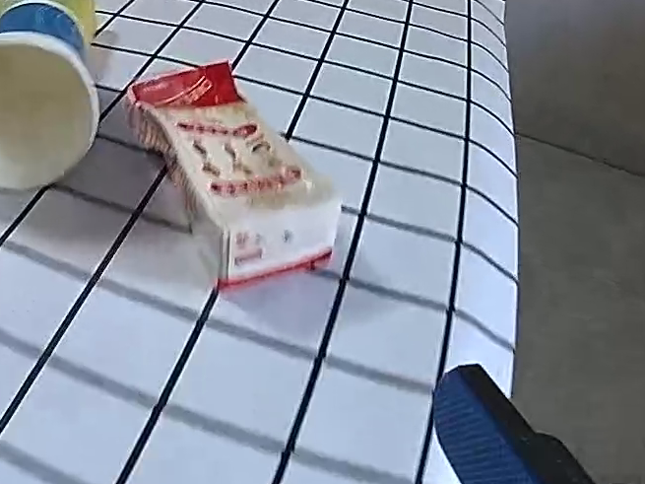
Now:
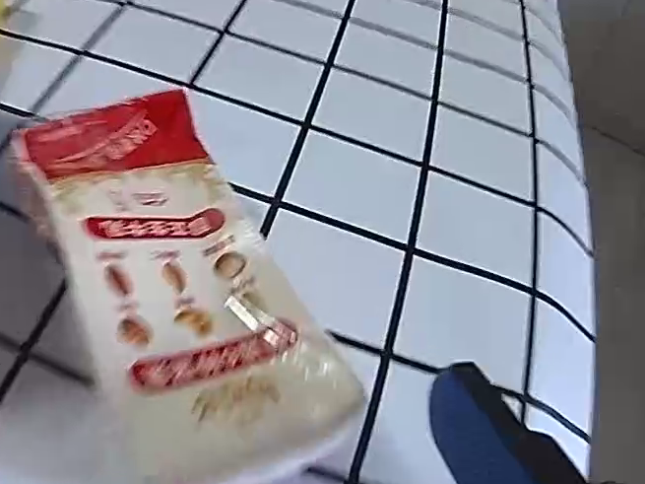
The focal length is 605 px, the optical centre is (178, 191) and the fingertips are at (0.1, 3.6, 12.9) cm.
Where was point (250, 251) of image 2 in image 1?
[274, 142]
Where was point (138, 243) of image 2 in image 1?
[208, 136]
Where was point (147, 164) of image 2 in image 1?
[207, 104]
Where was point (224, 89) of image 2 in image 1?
[250, 75]
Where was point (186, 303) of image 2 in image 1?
[238, 163]
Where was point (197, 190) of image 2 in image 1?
[239, 116]
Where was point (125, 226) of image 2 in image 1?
[200, 128]
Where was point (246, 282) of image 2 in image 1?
[271, 154]
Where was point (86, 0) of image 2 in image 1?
[151, 24]
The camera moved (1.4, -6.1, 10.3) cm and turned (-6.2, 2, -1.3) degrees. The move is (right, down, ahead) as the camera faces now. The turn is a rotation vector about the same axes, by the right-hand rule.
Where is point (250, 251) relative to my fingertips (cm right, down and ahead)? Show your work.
In image 1: (274, 142)
Lens distortion: small
With the camera's turn undone = (274, 142) rotated by (6.2, -2, 1.3) degrees = (256, 78)
Shift in y = 78 − 251 = -173 px
Pixels from centre = 78 − 191 = -113 px
Depth = (focal length × move down − pixels from centre × move ahead) / shift = (605 × (-6.1) − (-113) × 10.3) / (-173) = (-3690.5 − (-1163.9)) / (-173) = -2526.6 / (-173) = 14.6 cm
Right of the camera = (x − centre x) × depth / focal length = (250 − 178) × 14.6 / 605 = 1.7 cm
Down from the camera = (y − centre y) × depth / focal length = (251 − 191) × 14.6 / 605 = 1.4 cm
From the fingertips = (right, down, depth) − fingertips = (1.7, 1.4, 14.6) − (0.1, 3.6, 12.9) = (1.6, -2.2, 1.7) cm
Between the fingers? no
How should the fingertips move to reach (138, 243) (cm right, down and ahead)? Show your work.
In image 1: (208, 136)
Lens distortion: small
With the camera's turn undone = (208, 136) rotated by (6.2, -2, 1.3) degrees = (189, 70)
Shift in y = 70 − 243 = -173 px
Pixels from centre = 70 − 191 = -121 px
Depth = (focal length × move down − pixels from centre × move ahead) / shift = (605 × (-6.1) − (-121) × 10.3) / (-173) = (-3690.5 − (-1246.3)) / (-173) = -2444.2 / (-173) = 14.1 cm
Right of the camera = (x − centre x) × depth / focal length = (138 − 178) × 14.1 / 605 = -0.9 cm
Down from the camera = (y − centre y) × depth / focal length = (243 − 191) × 14.1 / 605 = 1.2 cm
From the fingertips = (right, down, depth) − fingertips = (-0.9, 1.2, 14.1) − (0.1, 3.6, 12.9) = (-1.0, -2.4, 1.2) cm
Between the fingers? no
